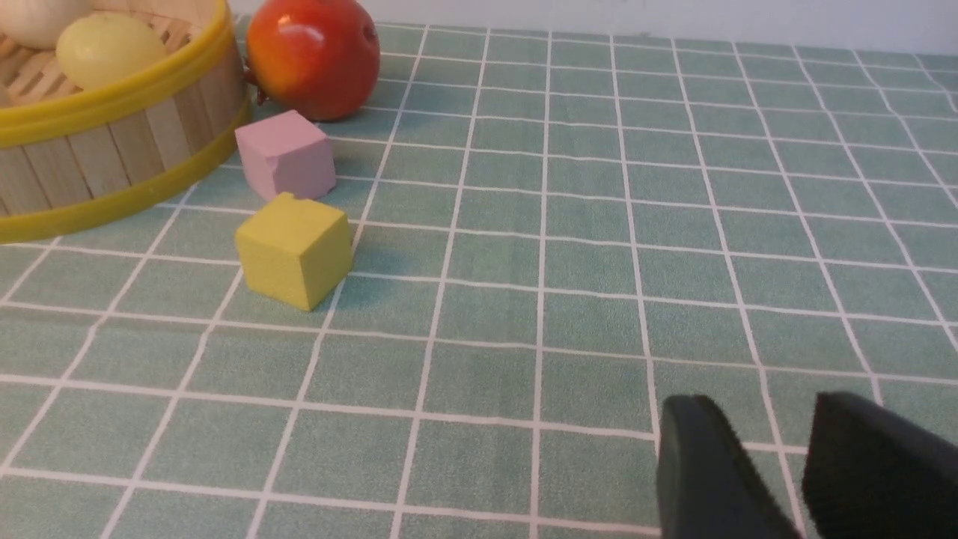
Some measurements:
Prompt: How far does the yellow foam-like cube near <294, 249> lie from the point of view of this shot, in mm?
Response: About 289 millimeters from the camera.

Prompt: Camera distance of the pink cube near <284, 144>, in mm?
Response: The pink cube near <284, 144> sits about 347 millimeters away.

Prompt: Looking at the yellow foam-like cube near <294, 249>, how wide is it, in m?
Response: Best guess: 0.053 meters.

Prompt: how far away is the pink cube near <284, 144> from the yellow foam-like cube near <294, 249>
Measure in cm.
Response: Somewhere around 8.4 centimeters.

